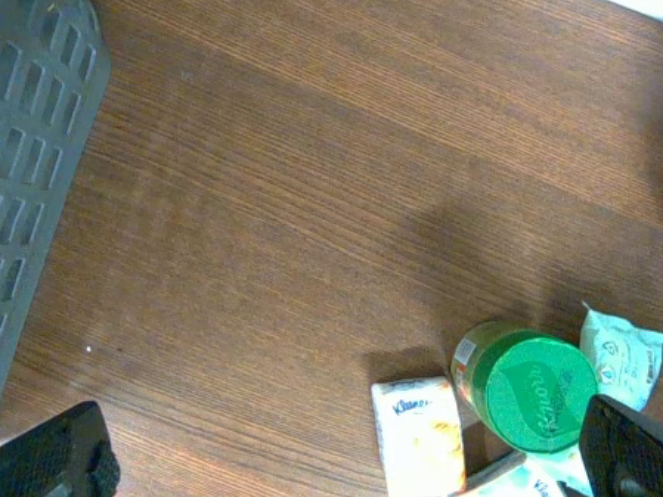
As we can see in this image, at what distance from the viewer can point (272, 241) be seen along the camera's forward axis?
0.353m

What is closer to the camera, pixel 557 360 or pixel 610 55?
pixel 557 360

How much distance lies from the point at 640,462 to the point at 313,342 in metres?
0.283

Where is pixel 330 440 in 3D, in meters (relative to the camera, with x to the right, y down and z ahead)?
(-0.001, 0.139, 0.345)

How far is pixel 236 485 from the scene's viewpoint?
0.344 meters

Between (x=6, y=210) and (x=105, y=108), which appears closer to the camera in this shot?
(x=6, y=210)

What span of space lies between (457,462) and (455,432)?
0.064 feet

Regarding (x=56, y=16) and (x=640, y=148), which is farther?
(x=640, y=148)

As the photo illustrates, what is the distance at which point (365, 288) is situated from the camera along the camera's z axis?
1.150ft

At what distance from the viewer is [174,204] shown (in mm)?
355

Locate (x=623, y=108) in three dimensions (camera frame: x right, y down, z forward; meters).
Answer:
(0.221, -0.106, 0.354)

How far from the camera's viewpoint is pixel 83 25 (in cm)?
30.2

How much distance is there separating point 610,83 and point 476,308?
0.656ft

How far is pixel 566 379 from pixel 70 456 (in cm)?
25.6

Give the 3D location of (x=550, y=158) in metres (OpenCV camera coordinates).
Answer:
(0.164, -0.067, 0.353)

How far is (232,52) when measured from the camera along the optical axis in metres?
0.360

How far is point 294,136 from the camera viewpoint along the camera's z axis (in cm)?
35.7

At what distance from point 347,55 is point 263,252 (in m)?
0.160

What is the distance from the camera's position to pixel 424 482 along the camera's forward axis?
1.051 ft

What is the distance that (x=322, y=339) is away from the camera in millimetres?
349

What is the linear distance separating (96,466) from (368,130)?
302mm
